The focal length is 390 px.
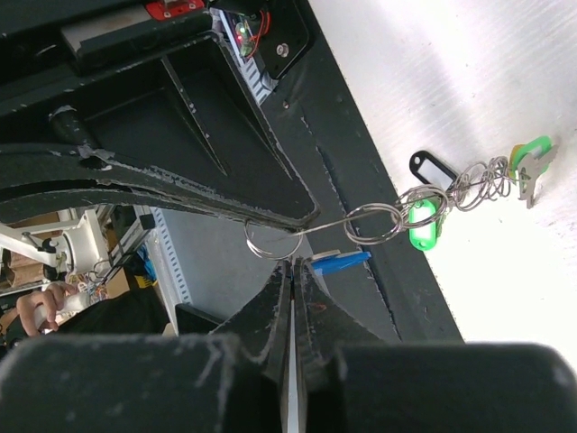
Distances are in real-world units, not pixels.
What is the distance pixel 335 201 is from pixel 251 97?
0.252m

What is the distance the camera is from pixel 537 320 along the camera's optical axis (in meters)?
0.272

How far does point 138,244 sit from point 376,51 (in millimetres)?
629

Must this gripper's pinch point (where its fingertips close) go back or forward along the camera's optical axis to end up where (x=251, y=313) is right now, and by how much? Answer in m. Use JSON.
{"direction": "back", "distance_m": 0.058}

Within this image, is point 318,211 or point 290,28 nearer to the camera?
point 318,211

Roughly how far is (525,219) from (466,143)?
6.9 centimetres

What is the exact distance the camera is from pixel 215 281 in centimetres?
60.9

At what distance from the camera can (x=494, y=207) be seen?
28.3cm

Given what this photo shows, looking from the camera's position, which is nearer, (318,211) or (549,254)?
(318,211)

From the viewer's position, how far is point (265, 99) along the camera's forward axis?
452mm

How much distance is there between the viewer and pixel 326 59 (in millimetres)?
378

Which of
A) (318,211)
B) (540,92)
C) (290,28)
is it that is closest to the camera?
(318,211)

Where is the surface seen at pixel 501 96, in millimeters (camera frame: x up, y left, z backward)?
(84, -149, -268)

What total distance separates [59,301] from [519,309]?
0.764 m

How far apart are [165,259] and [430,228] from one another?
54.1cm

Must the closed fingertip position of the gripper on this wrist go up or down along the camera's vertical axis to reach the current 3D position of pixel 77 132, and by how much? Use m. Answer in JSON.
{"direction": "up", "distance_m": 0.047}

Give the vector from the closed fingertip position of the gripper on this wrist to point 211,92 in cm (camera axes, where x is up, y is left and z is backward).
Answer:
(6.9, 3.3, -0.8)

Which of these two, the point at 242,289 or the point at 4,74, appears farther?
the point at 242,289

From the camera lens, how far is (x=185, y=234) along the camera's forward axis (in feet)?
2.157

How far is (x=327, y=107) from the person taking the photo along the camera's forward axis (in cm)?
38.6

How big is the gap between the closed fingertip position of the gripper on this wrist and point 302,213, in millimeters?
21

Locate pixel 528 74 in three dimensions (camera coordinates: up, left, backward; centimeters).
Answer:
(9.4, -16.0, -25.4)

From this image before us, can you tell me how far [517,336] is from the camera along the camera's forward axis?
28.4cm

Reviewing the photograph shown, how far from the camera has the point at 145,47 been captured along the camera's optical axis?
0.138 m

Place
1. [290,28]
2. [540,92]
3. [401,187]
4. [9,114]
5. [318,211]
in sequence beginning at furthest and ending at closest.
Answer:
[290,28], [401,187], [540,92], [318,211], [9,114]

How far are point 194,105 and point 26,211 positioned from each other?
0.257ft

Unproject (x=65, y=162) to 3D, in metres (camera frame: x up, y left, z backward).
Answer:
(0.018, 0.073, -0.129)
